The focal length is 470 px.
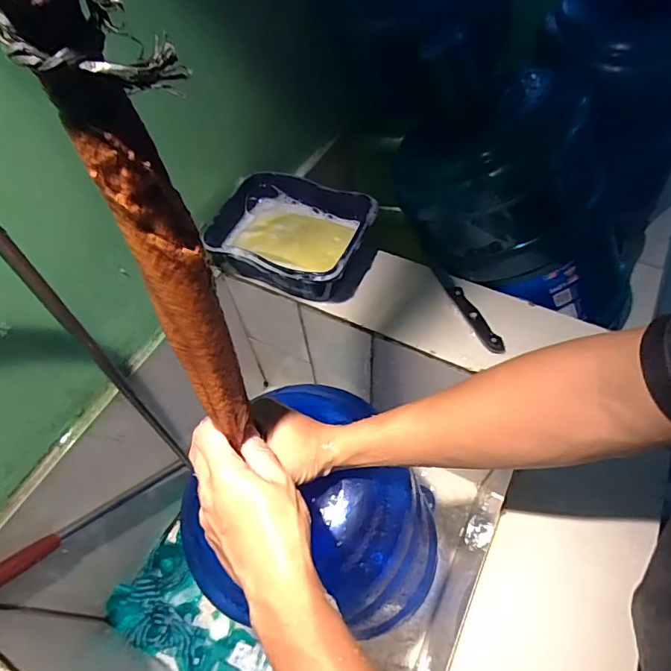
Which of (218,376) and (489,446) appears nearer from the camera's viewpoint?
(218,376)

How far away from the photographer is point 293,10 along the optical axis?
617 mm

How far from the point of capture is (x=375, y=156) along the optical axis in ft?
2.749

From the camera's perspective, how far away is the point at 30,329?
1.567 ft

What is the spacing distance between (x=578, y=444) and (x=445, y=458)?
0.100m

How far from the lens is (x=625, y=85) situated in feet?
1.995

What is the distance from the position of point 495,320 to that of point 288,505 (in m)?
0.385

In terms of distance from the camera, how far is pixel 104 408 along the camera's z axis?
23.71 inches

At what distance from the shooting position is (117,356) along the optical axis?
0.601 m

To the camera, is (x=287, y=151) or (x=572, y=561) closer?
(x=572, y=561)

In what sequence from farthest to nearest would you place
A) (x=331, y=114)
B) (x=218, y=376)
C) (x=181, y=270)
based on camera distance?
(x=331, y=114), (x=218, y=376), (x=181, y=270)

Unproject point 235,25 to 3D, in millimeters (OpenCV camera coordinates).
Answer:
(-142, -439, 665)

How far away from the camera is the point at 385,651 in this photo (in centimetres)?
72.9

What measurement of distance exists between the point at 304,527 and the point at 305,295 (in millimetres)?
384

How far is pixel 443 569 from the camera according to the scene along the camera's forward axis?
786 mm

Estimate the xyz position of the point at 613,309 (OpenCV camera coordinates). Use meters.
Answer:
(0.420, -0.039, 0.709)

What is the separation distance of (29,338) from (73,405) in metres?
0.110

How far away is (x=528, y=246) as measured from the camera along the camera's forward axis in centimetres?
59.8

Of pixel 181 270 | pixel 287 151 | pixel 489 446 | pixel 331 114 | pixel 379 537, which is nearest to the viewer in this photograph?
pixel 181 270

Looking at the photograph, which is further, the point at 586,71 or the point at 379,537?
the point at 586,71

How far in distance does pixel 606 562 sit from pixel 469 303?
324 mm

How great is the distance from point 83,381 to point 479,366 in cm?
48.2

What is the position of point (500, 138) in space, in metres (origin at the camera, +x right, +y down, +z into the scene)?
(0.195, -0.232, 0.553)
